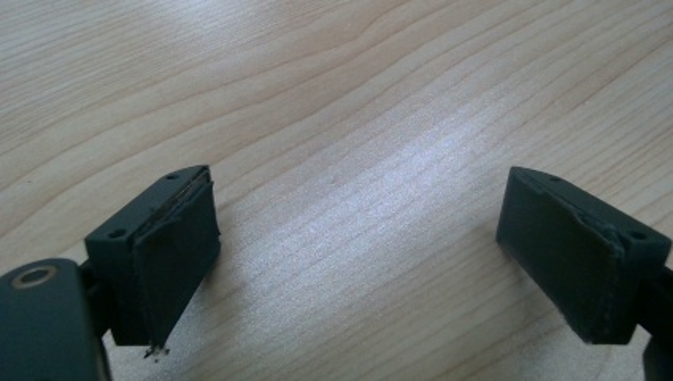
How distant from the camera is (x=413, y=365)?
0.287 ft

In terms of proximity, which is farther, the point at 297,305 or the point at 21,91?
the point at 21,91

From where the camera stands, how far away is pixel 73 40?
13.0 centimetres

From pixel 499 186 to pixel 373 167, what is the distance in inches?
1.58

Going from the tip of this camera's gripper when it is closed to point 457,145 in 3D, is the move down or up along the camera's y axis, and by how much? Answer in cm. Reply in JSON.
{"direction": "up", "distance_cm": 2.2}

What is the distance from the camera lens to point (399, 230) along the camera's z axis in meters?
0.10

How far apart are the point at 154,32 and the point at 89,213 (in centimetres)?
7.5

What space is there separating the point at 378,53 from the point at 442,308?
3.67 inches

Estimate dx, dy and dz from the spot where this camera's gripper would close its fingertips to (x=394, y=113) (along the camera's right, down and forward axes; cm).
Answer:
(1.0, -3.3, 0.7)

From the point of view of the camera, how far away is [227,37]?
0.13 m

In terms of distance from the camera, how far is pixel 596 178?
110 millimetres

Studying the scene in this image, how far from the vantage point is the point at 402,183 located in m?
0.11

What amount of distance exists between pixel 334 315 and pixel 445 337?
1.18 inches

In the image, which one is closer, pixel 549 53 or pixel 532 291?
pixel 532 291

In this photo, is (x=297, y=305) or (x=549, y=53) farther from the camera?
(x=549, y=53)

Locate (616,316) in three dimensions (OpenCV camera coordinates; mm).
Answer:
(52, 24, 63)

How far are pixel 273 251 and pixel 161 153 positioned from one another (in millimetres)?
51

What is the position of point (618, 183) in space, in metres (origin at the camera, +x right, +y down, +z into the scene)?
(0.091, -0.002, 0.109)

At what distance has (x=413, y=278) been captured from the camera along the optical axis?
0.10 m

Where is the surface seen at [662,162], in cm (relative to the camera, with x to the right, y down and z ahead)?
(10.8, -0.9, 11.3)

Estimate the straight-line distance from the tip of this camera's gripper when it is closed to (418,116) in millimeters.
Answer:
38

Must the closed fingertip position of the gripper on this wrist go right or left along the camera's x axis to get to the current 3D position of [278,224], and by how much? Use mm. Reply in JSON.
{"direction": "left", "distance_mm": 28}

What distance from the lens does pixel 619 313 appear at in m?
0.06

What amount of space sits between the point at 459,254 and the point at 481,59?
7.8 centimetres

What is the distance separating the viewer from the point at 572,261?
0.07 meters
